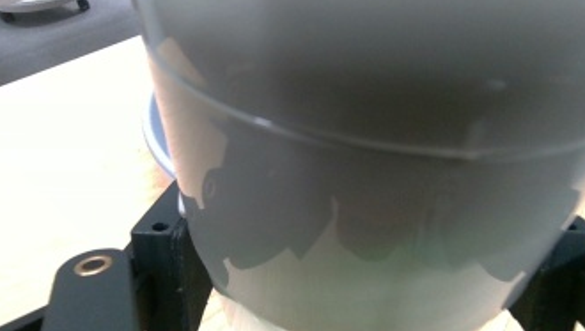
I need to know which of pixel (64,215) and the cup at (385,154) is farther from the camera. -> Pixel (64,215).
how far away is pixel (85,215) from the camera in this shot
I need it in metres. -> About 0.280 metres.
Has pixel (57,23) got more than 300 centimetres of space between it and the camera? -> No.
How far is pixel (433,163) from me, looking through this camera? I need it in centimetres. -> About 4.5 centimetres.
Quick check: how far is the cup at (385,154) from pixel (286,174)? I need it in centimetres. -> About 1.3 centimetres.
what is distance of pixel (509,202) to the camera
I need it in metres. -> About 0.050 metres.
